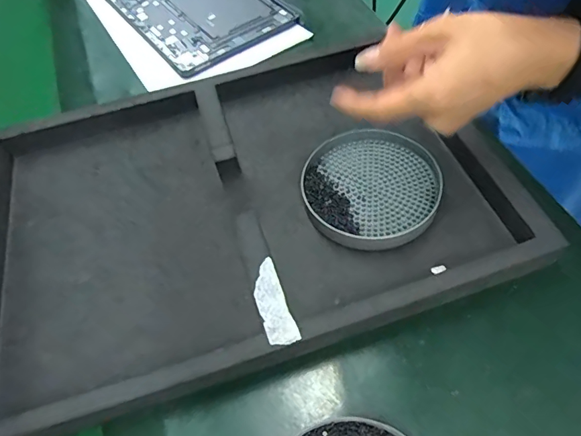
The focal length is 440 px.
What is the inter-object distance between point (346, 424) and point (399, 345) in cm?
7.1

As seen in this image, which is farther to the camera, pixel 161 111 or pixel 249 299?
pixel 161 111

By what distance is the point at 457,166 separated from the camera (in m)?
0.375

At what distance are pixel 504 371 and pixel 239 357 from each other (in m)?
0.185

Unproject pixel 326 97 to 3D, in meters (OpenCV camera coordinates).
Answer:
(0.037, -0.123, 0.447)

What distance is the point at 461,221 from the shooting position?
35.0 centimetres

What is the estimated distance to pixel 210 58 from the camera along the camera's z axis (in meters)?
0.514

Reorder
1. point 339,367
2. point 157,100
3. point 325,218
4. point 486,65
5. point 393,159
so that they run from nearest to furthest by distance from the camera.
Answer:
point 486,65 < point 339,367 < point 325,218 < point 393,159 < point 157,100

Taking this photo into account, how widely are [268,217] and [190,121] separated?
0.146m

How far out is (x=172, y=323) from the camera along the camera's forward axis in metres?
0.329

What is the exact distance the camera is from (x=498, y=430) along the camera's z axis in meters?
0.279

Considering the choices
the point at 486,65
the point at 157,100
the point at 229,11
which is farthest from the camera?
the point at 229,11

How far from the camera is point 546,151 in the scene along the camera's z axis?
454 millimetres

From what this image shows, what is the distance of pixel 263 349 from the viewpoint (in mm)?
282

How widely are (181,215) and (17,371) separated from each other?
0.530 ft

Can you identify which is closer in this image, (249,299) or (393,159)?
(249,299)

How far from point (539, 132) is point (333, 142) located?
0.735 feet

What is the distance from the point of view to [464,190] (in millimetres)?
364

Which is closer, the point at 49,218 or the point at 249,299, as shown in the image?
the point at 249,299

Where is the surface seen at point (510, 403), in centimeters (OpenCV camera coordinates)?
(14.9, 12.6, 28.8)

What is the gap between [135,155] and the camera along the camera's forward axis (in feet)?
1.405

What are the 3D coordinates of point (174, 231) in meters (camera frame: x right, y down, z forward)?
(-0.099, 0.012, 0.380)

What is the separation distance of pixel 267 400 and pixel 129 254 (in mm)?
167
